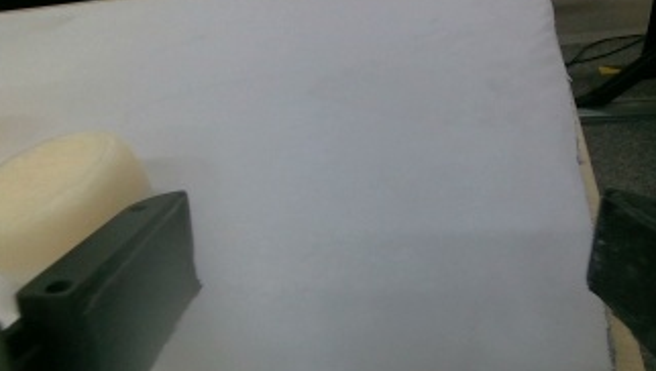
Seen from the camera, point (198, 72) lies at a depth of 30.9 cm.
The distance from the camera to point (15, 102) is 33.6 cm.
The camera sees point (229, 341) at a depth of 14.8 cm.
